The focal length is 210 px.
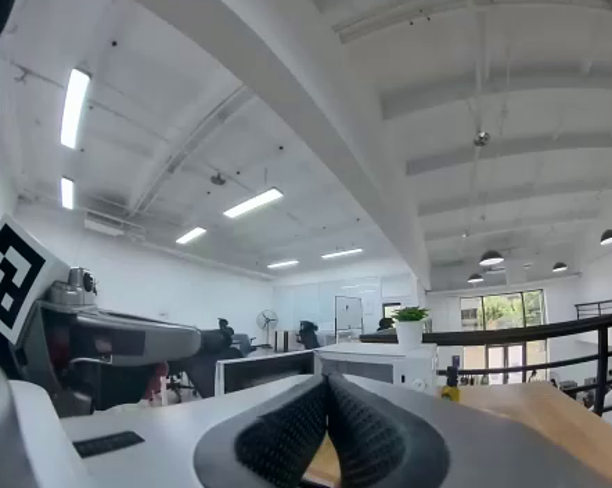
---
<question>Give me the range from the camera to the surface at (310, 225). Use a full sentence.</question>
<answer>The image puts the surface at (310, 225) at a depth of 19.2 ft.</answer>
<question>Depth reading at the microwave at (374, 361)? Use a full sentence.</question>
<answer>The microwave at (374, 361) appears at a camera distance of 2.0 ft.</answer>
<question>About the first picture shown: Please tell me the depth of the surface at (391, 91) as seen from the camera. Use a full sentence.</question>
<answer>The camera is separated from the surface at (391, 91) by 7.6 ft.</answer>
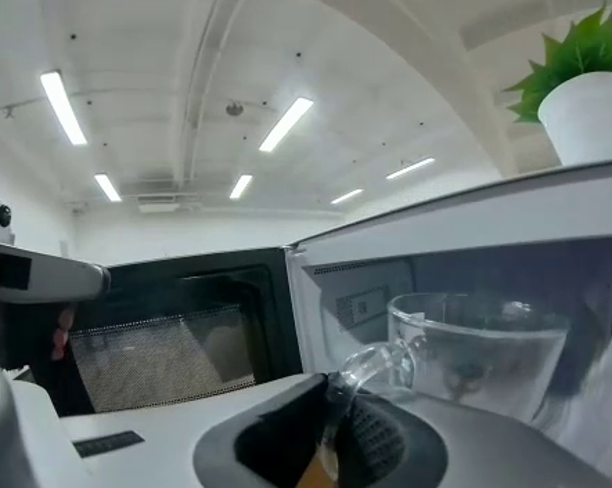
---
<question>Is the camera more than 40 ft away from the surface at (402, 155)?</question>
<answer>no</answer>
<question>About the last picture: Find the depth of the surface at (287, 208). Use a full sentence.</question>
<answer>The distance from the camera to the surface at (287, 208) is 21.9 ft.</answer>
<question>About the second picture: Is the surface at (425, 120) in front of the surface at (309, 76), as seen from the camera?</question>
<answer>no</answer>
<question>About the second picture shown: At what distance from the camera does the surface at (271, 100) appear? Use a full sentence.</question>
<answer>The estimated depth of the surface at (271, 100) from the camera is 10.6 ft.</answer>
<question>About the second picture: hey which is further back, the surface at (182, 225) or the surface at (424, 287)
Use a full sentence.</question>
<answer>Between the surface at (182, 225) and the surface at (424, 287), the one lying at greater depth is the surface at (182, 225).</answer>
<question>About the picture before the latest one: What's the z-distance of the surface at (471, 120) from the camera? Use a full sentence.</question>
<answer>From where the picture was taken, the surface at (471, 120) is about 7.7 ft away.</answer>
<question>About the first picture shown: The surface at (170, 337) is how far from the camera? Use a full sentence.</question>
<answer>The scene depth at the surface at (170, 337) is 0.5 ft.</answer>
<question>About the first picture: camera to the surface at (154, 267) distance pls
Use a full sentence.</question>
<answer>The camera is separated from the surface at (154, 267) by 17.1 ft.</answer>
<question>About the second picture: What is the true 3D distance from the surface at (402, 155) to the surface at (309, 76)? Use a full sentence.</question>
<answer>The actual distance between the surface at (402, 155) and the surface at (309, 76) is close to 10.8 ft.</answer>
